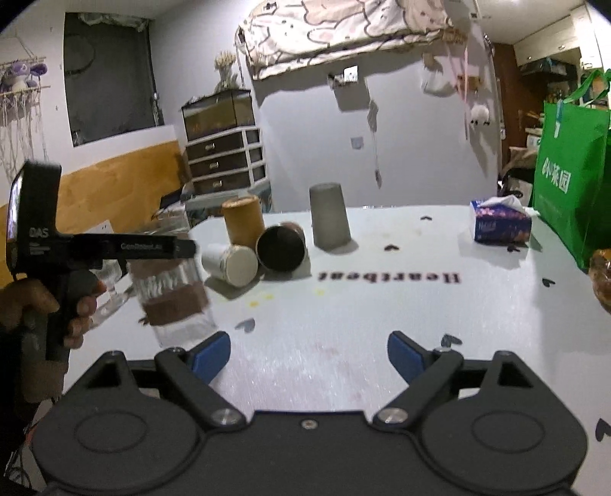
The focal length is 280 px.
What is the distance between the camera and the point at (x=444, y=126)?
Answer: 104.2 centimeters.
Give me the depth of the point at (x=369, y=195).
Answer: 130.9 centimeters.
From where this photo was taken, how far away is the point at (x=247, y=42)?
Answer: 102.9 centimeters.
Measure how much further back the point at (x=84, y=155) is relative to the point at (x=282, y=352).
Answer: 57.6 centimeters.
What's the depth to the point at (x=331, y=127)?
Answer: 120.6 centimeters.
The point at (x=320, y=377) — depth?
Answer: 27.0 centimeters.
